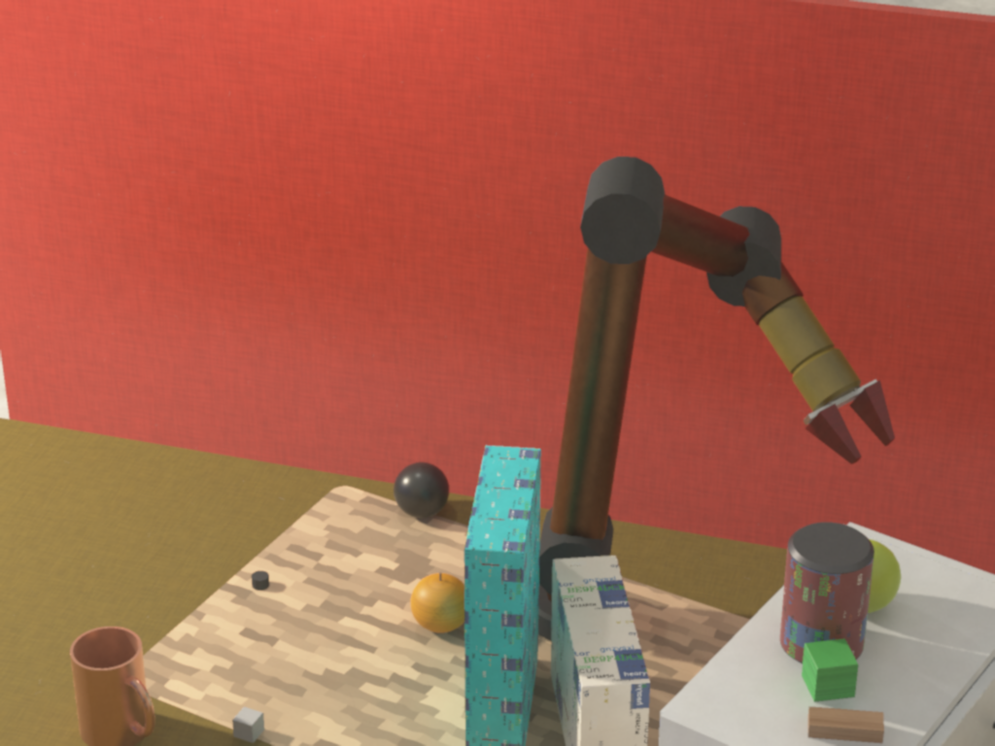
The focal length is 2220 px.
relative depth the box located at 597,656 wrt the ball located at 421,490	-0.43 m
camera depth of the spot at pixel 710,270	2.33 m
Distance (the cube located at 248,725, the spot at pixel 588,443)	0.46 m
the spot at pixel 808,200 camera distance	2.58 m
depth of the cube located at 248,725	2.29 m
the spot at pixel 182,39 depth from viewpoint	2.71 m
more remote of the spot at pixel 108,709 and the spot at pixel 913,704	the spot at pixel 108,709
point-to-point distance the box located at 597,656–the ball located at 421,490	0.49 m
